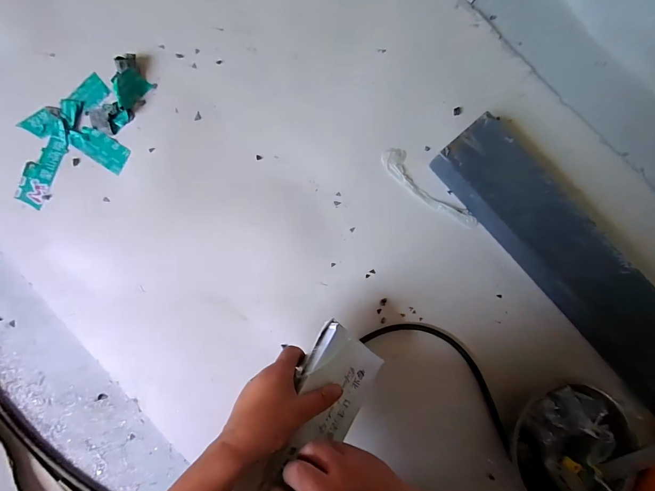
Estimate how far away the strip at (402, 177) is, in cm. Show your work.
Endpoints: (387, 149), (468, 227)
Real size ≈ 18.2 cm
Apparent size = sqrt((468 - 387)^2 + (227 - 149)^2) = 112 px
Focal length ≈ 320 px
Distance = focal length * real size / apparent size = 320 * 18.2 / 112 = 52.0 cm
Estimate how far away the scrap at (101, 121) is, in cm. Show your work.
Endpoints: (21, 177), (154, 86)
Real size ≈ 23.6 cm
Apparent size = sqrt((154 - 21)^2 + (177 - 86)^2) = 161 px
Distance = focal length * real size / apparent size = 320 * 23.6 / 161 = 46.9 cm
